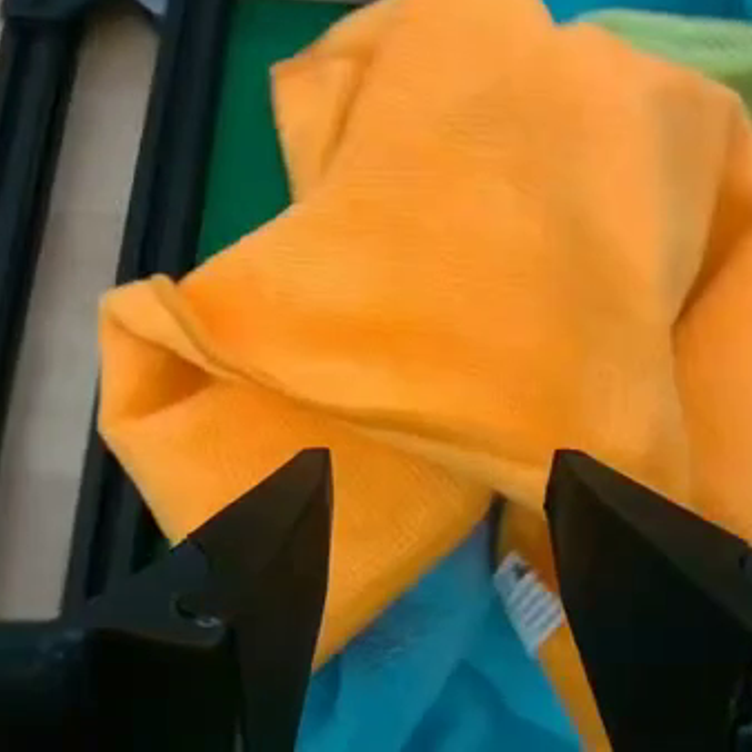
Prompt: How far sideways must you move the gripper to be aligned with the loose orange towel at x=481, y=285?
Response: right by 0.7 in

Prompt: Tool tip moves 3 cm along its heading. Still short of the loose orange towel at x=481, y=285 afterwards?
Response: yes

